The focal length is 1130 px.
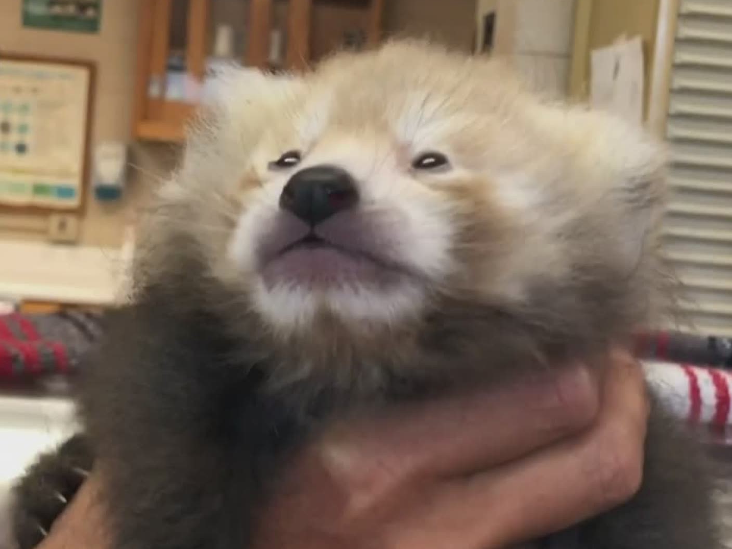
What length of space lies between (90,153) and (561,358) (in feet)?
9.99

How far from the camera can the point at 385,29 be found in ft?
12.1

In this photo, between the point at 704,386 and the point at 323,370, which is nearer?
the point at 323,370

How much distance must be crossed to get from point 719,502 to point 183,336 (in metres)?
0.47

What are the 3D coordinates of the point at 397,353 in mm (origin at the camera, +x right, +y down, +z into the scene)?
(21, 52, 745)

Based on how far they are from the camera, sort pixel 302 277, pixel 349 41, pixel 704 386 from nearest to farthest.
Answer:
pixel 302 277 < pixel 704 386 < pixel 349 41

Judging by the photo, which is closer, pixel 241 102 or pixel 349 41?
pixel 241 102

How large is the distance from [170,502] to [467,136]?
33cm

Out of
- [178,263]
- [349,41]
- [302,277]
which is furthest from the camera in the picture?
[349,41]

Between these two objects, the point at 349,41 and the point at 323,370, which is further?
the point at 349,41

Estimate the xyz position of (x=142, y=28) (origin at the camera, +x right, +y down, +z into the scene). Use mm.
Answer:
(-694, -762, 3504)

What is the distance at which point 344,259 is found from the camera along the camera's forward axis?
0.71 meters

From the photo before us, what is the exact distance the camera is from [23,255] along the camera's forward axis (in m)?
3.55

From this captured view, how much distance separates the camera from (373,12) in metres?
3.61

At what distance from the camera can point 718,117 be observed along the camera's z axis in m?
1.93

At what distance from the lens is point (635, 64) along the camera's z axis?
199 cm

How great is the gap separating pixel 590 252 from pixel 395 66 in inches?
8.0

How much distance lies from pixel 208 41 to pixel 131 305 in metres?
2.79

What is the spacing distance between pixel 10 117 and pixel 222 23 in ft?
2.41

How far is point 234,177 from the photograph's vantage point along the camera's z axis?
0.87m

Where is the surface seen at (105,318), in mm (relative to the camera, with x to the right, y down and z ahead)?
(-232, 39, 1006)

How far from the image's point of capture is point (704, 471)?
894 millimetres

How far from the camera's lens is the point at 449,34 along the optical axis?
3633 mm
